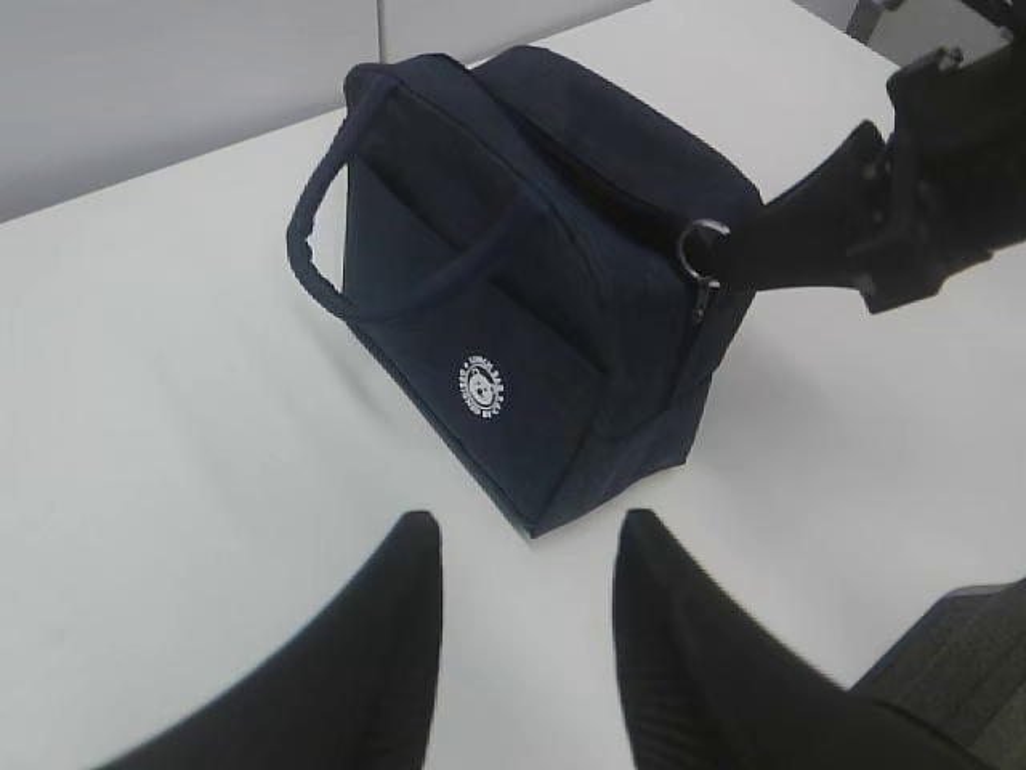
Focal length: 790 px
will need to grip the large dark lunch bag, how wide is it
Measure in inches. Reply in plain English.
The large dark lunch bag measures 10.0 inches across.
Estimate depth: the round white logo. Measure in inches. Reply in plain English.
The camera is separated from the round white logo by 16.1 inches.
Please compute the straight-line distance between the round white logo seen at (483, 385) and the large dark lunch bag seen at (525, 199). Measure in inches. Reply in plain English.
The distance from the round white logo seen at (483, 385) to the large dark lunch bag seen at (525, 199) is 4.5 inches.
